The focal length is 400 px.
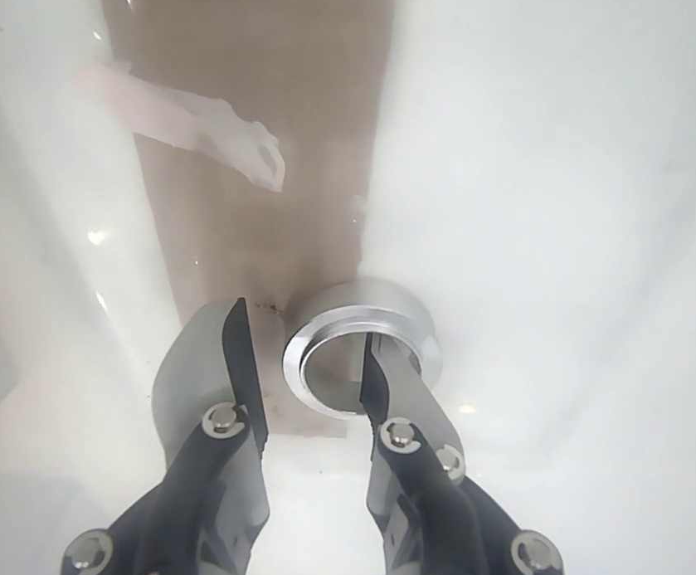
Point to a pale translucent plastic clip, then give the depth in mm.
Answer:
(188, 123), 98 mm

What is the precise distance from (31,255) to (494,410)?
170 millimetres

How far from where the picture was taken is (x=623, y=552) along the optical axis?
21.8 centimetres

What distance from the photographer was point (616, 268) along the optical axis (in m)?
0.120

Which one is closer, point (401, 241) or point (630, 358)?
point (401, 241)

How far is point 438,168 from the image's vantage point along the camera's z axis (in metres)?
0.105

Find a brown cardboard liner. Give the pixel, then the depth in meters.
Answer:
(249, 69), 0.093 meters

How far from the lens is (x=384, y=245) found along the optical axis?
116 mm

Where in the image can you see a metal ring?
(380, 298)

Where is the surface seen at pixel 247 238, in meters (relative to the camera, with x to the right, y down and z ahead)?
(-0.029, -0.014, 0.115)

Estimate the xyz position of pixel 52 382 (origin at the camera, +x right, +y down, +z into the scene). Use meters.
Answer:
(-0.122, 0.038, 0.148)

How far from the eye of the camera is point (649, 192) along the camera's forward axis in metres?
0.108

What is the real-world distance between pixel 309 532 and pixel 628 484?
0.164 m

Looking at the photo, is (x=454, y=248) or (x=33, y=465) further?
(x=33, y=465)

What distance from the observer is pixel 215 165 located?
10.3cm

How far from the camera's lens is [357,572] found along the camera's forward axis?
24.5 centimetres

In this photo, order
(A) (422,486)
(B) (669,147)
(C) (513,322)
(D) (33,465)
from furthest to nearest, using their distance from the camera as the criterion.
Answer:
(D) (33,465) → (C) (513,322) → (B) (669,147) → (A) (422,486)

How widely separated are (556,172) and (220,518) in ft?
0.366

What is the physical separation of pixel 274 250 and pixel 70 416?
0.431 feet

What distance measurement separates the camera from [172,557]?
5.7 cm
